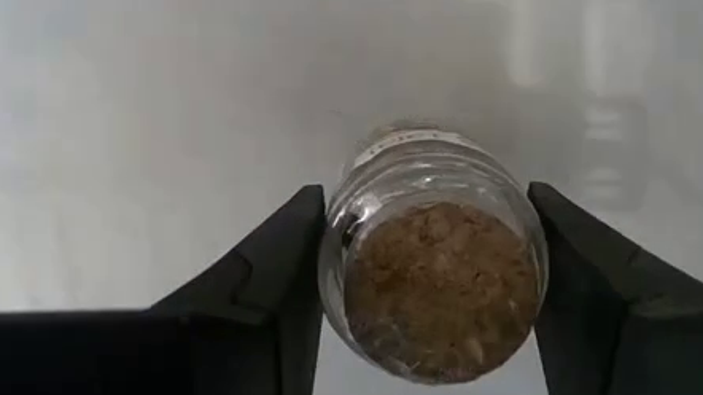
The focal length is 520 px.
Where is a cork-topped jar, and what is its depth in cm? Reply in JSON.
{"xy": [433, 263], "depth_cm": 7.8}
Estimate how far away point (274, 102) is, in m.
0.151
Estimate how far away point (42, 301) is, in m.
0.171
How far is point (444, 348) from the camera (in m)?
0.079
